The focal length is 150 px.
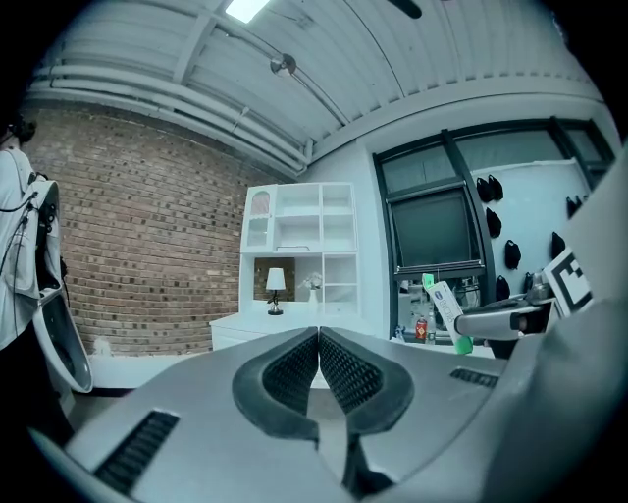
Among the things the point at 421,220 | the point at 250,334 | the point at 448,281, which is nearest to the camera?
the point at 250,334

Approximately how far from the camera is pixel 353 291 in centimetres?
138.3

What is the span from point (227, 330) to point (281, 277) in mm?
562

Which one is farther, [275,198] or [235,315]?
[275,198]

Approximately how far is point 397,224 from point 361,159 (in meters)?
0.818

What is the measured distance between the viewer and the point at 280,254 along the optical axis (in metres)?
1.295

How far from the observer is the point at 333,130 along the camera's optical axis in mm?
1619

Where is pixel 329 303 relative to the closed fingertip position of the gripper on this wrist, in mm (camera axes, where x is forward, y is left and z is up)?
(1194, -106, -401)

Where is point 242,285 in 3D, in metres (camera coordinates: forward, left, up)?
(1.195, 0.636, -0.282)

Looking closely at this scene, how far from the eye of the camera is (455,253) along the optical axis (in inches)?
43.62

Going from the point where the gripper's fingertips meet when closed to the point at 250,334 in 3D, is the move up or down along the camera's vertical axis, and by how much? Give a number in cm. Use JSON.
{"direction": "down", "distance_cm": 41.6}

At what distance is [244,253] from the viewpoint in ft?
3.986

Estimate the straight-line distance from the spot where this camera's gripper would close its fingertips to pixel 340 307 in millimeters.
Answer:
1245

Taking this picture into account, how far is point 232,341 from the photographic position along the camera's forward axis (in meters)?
0.751

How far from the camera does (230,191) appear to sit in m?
1.386

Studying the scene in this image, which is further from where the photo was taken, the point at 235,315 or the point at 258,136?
the point at 258,136

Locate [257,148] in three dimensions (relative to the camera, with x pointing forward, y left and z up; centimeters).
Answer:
(148.7, 69.7, 123.2)

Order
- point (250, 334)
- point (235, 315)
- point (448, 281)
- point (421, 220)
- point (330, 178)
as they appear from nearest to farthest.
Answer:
point (250, 334) → point (235, 315) → point (448, 281) → point (421, 220) → point (330, 178)

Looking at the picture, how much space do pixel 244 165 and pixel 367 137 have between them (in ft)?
4.871

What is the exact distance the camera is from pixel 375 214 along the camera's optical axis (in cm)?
129.5

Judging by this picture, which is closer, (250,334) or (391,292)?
(250,334)

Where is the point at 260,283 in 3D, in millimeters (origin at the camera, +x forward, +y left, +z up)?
(1559, 614, -336)

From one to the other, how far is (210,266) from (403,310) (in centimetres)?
201.1

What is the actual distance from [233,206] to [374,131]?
70.83 inches

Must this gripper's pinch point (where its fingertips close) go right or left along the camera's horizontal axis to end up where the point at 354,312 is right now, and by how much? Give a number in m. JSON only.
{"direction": "right", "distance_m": 0.313}

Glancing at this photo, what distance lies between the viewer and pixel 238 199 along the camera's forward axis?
1.459 metres

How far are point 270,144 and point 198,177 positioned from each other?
0.870 metres
